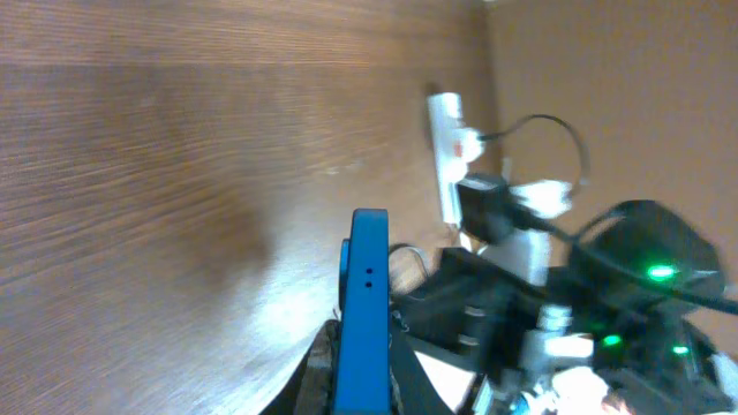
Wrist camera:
Next: pixel [228, 327] or pixel [631, 148], which is closer to the camera? Tell me briefly.

Between pixel [228, 327] and pixel [631, 148], the one more in the foreground is pixel [228, 327].

Give me the depth of pixel [276, 172]. Measure in cm. Tell me briefly.

The camera is separated from pixel [276, 172] by 31.7 cm.

What's the camera depth reading for pixel [248, 88] (cm)? Tell me briefly.

From the viewpoint of this photo, pixel [248, 88] is 29.5 cm away.

Is pixel [386, 61] nearer to the camera than pixel [185, 370], or the other way round? Tell me briefly.

Measured from the camera, the closer of pixel [185, 370] and pixel [386, 61] is pixel [185, 370].

Report the point-to-point distance between pixel [228, 327] and pixel [631, 148]. Measure in cm. Tell me briefly.

The 3D distance between pixel [228, 327] and pixel [631, 148] comes to 84.3 cm.

I'm checking: pixel [609, 239] further than 10 cm from the camera? (Y/N)

Y

Now find how far pixel [248, 88] is from pixel [185, 370]. Measure in cm. Tell me briefly.

The 3D distance between pixel [185, 370] and pixel [248, 88] comes to 21.0 cm.

